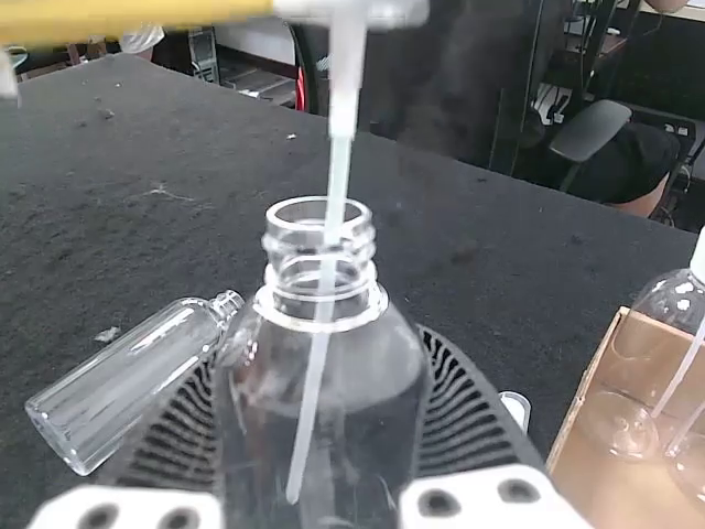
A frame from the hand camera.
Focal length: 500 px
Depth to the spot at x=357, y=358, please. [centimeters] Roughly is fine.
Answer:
10 centimeters
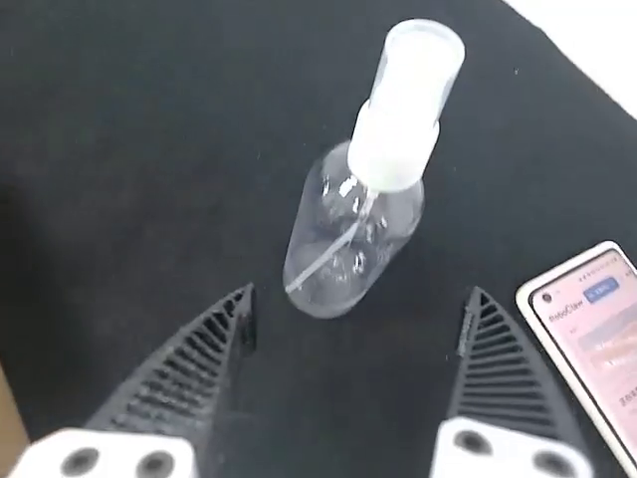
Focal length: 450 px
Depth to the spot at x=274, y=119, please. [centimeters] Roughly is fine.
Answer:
27 centimeters
